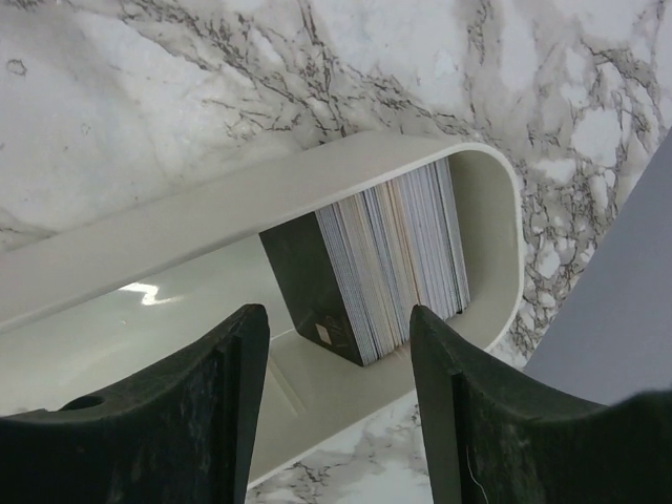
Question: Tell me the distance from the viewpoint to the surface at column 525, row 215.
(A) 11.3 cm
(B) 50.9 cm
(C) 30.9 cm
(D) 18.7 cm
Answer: (C) 30.9 cm

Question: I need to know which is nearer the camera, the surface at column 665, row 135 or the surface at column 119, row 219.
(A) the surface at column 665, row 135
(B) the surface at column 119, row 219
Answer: (B) the surface at column 119, row 219

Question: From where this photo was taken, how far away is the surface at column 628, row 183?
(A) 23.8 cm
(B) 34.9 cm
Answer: (B) 34.9 cm

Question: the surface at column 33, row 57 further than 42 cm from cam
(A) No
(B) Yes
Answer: (A) No

